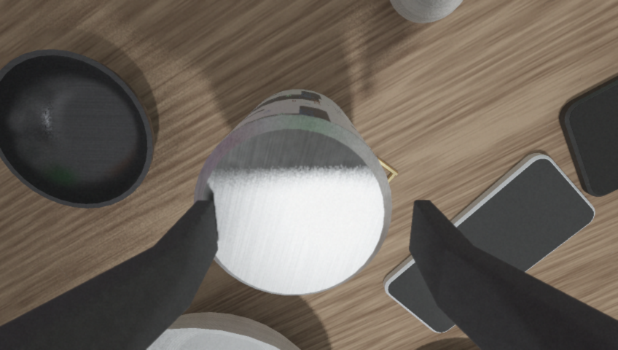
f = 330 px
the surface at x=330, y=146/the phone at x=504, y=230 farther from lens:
phone at x=504, y=230
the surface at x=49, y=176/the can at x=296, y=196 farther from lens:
surface at x=49, y=176
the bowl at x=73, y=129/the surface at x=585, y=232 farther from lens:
surface at x=585, y=232
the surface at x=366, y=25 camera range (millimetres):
200
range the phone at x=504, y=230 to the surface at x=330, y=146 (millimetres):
190
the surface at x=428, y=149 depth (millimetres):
226
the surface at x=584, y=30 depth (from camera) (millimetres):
202
